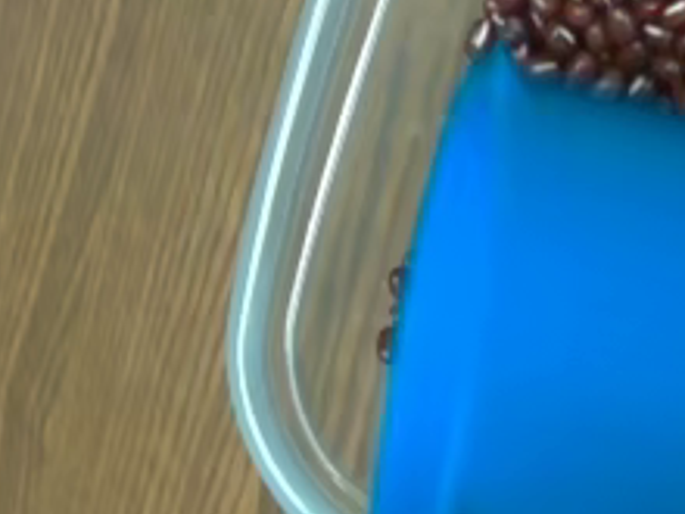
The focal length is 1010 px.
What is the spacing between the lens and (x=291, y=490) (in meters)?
0.184

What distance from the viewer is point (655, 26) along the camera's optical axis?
0.608 feet

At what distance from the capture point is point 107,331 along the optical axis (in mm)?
310

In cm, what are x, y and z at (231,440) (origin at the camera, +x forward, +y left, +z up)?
(28.7, 3.2, -5.3)

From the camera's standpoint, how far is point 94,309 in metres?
0.313

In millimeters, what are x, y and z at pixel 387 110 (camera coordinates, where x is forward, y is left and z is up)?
(189, -8, 26)

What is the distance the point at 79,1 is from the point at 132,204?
0.061 m

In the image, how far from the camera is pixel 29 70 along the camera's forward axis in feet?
1.052

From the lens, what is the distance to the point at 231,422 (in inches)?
11.29

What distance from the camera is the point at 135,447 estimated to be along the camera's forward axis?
0.308 meters

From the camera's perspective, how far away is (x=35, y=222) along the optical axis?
32.3 centimetres

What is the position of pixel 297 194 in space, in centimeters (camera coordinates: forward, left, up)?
(18.4, 0.8, 1.1)

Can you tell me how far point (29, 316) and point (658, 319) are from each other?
0.252m

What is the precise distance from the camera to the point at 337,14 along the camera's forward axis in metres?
0.178
